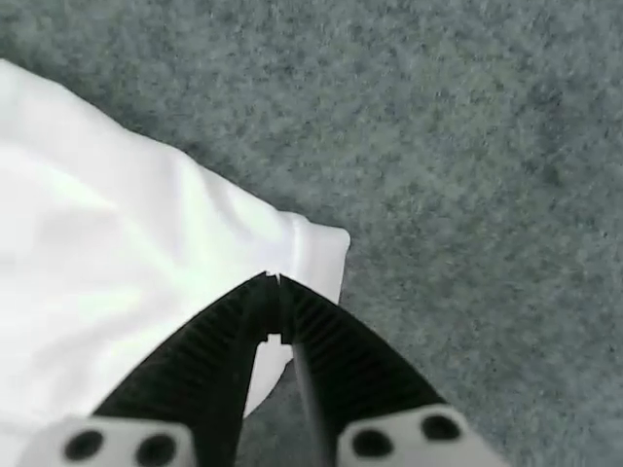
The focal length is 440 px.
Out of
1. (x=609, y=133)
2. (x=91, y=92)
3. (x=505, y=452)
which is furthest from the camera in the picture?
(x=505, y=452)

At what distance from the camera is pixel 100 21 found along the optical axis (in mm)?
147

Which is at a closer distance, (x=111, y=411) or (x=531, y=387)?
(x=111, y=411)

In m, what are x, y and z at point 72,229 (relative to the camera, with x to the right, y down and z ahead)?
(-0.084, 0.001, 0.161)

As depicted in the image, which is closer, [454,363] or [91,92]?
[91,92]

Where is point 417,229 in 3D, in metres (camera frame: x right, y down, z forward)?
(0.047, 0.001, 0.185)

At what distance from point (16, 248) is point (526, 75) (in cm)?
20.2

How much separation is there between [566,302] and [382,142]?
0.12 meters

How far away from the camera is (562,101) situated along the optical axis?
0.18 m

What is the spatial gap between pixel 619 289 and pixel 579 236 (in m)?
0.04

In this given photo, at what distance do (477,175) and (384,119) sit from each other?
0.153ft

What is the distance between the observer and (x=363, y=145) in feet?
0.56

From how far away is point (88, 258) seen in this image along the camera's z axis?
0.17m

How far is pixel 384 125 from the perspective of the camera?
17.1 centimetres

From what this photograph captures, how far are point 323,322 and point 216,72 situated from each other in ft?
0.33

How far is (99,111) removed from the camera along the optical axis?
15.4cm

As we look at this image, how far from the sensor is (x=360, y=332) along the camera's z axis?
10.3 centimetres

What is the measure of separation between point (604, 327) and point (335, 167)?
0.16 m

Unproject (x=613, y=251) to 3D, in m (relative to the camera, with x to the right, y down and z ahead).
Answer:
(0.141, 0.011, 0.202)

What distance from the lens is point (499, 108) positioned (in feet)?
0.57

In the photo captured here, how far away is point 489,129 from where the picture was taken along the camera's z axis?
0.581ft

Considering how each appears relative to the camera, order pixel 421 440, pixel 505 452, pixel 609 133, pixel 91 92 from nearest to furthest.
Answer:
pixel 421 440 < pixel 91 92 < pixel 609 133 < pixel 505 452

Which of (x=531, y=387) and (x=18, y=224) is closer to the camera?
(x=18, y=224)
